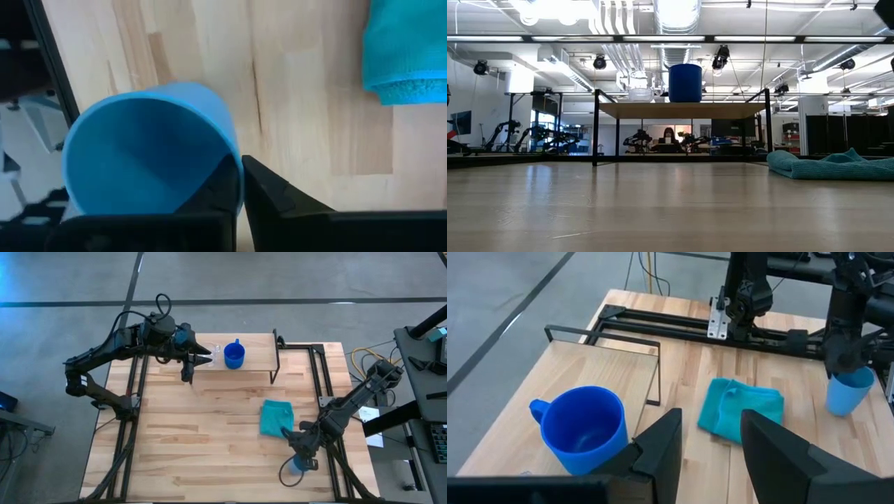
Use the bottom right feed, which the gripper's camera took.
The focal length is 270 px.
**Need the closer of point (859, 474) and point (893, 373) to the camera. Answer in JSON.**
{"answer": "point (859, 474)"}

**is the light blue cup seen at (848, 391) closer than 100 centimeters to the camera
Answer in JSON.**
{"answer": true}

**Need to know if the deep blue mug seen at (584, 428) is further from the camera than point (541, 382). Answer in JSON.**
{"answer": false}

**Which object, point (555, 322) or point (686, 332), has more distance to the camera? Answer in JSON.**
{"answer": "point (555, 322)"}

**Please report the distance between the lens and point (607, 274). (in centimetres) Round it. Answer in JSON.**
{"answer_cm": 255}

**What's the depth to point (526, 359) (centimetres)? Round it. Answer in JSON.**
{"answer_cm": 183}

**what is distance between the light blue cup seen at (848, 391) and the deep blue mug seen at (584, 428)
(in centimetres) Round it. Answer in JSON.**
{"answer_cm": 50}

